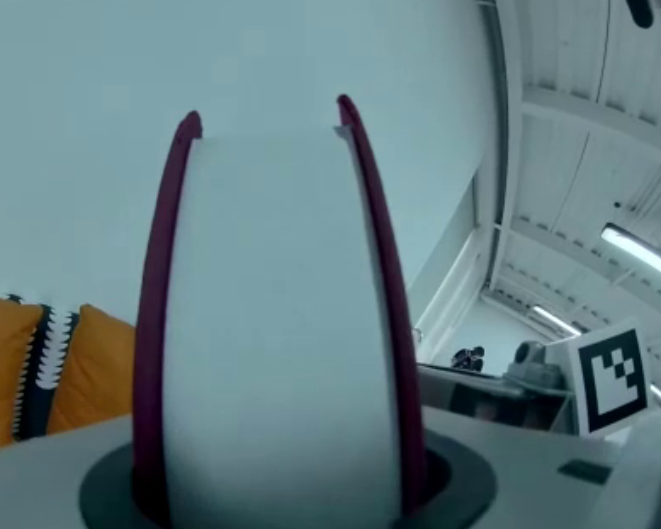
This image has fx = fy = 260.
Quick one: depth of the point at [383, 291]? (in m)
roughly 0.07 meters
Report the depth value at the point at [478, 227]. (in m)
roughly 3.12 meters
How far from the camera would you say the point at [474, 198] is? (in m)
roughly 2.62 meters
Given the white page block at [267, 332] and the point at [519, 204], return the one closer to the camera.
the white page block at [267, 332]
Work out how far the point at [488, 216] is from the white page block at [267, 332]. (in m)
roughly 3.38 meters
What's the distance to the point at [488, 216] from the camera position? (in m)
roughly 2.82 meters
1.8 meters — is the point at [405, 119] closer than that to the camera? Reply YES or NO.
YES
